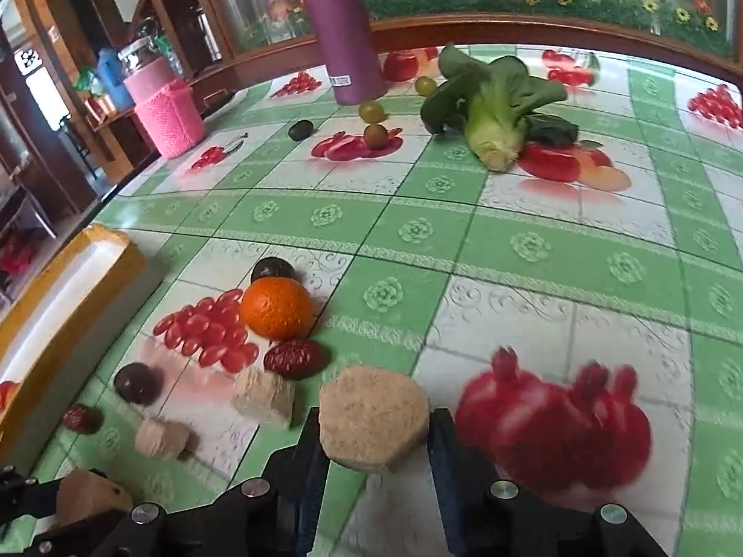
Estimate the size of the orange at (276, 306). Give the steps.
True span: about 3.0 cm
Edge pixels: (276, 276), (276, 340)
Span in the image = 340 - 276 = 64 px
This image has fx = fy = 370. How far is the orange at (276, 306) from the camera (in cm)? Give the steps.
Depth = focal length * true span / span in the image = 370 * 3.0 / 64 = 17.3 cm
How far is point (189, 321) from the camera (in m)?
0.217
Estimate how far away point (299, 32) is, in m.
0.984
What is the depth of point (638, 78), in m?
0.265
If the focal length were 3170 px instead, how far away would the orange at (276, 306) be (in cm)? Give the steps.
Depth = focal length * true span / span in the image = 3170 * 3.0 / 64 = 148.6 cm
